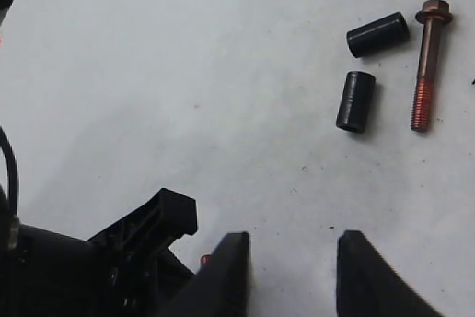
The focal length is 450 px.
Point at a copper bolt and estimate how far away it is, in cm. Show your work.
Location: (434, 15)
Endpoints: (411, 122), (437, 0)
Size in the image = √((437 − 411)² + (122 − 0)²) = 125 px
Actual size ≈ 6.8 cm
Distance from the camera = focal length × actual size ÷ size in the image = 450 × 6.8 ÷ 125 = 24.5 cm
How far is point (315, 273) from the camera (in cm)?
26.3
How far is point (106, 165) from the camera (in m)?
0.396
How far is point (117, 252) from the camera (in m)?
0.201
